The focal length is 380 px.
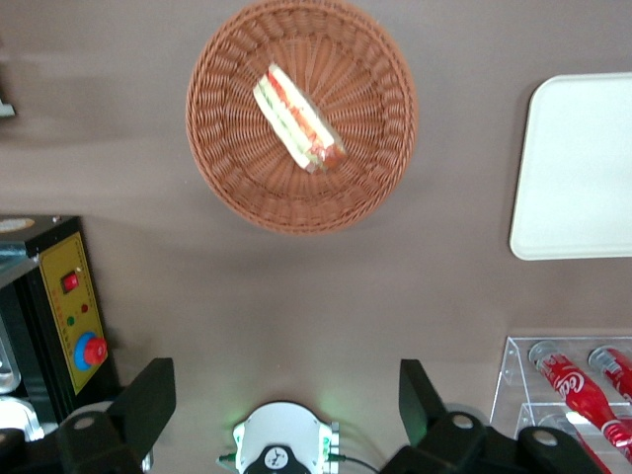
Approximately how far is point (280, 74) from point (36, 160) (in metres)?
0.388

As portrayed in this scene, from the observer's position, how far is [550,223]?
0.584 meters

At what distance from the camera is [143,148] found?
550mm

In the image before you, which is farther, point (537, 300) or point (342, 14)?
point (537, 300)

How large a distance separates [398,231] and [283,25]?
0.325 metres

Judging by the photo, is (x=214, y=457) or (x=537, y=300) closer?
(x=537, y=300)

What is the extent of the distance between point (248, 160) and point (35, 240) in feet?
0.963

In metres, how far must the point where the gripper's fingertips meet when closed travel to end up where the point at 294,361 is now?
0.544

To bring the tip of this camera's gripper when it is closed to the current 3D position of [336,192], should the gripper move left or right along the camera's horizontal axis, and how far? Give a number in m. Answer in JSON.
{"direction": "right", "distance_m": 0.038}

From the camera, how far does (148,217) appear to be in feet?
1.928

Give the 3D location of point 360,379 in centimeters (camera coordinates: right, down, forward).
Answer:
(7.7, 25.0, 69.6)

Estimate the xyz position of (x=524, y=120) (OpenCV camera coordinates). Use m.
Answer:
(0.288, -0.169, 0.532)

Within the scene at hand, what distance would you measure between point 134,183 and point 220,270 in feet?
0.602

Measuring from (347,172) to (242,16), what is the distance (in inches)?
9.17

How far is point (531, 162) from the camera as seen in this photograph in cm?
55.1

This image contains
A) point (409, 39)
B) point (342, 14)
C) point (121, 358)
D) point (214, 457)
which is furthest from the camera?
point (214, 457)

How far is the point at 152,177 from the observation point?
56.5 centimetres

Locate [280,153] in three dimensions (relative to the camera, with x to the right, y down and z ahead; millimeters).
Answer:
(-53, -125, 540)

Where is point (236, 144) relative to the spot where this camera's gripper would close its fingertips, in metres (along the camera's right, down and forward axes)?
(-0.103, -0.189, 0.374)

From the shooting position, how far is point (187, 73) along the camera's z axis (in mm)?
514

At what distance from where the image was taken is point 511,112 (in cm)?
52.8

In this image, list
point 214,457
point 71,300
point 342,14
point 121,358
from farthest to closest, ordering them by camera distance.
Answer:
point 214,457 > point 121,358 > point 71,300 > point 342,14

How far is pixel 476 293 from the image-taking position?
63.1 cm

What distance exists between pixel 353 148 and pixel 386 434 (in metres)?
0.555

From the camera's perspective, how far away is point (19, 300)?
1.559ft

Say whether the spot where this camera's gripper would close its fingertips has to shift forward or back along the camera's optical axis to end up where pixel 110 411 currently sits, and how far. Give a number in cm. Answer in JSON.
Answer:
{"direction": "back", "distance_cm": 5.0}
